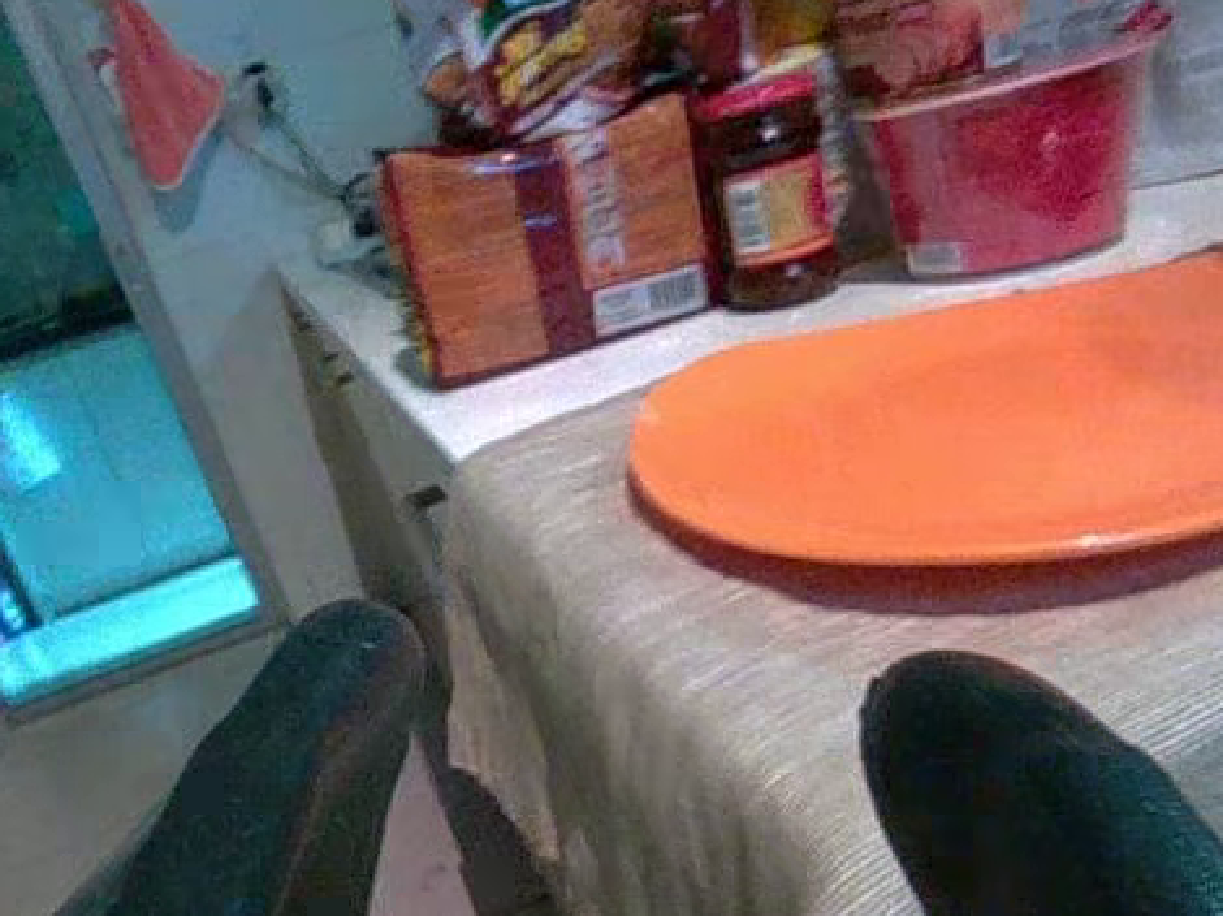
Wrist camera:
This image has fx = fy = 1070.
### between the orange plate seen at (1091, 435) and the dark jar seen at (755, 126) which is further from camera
The dark jar

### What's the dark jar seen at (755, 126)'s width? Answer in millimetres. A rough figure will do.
61 mm

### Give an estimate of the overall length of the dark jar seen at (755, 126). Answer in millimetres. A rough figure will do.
112 mm

